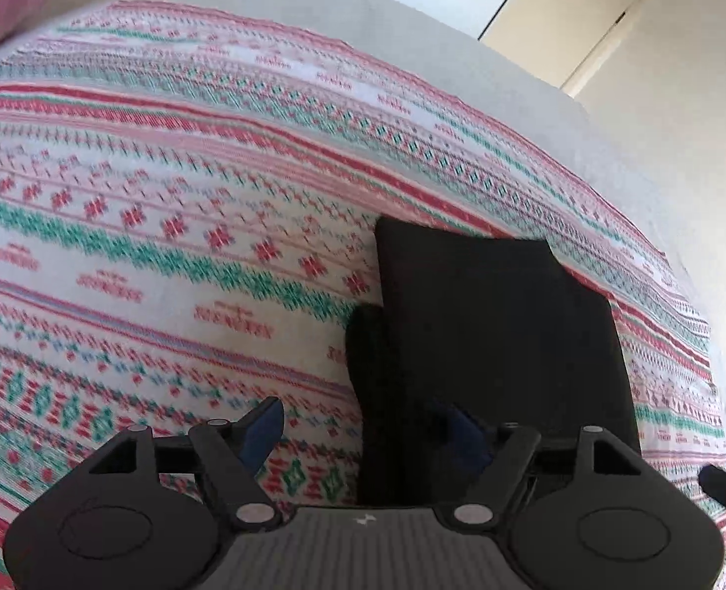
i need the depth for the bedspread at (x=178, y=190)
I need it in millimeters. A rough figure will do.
It's 191 millimetres away.

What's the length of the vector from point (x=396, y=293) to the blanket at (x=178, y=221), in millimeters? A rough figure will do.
approx 129 millimetres

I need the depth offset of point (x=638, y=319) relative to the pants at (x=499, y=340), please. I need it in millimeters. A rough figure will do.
It's 146 millimetres farther away.

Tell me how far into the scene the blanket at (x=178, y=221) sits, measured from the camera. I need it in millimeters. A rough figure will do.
181 millimetres, roughly.

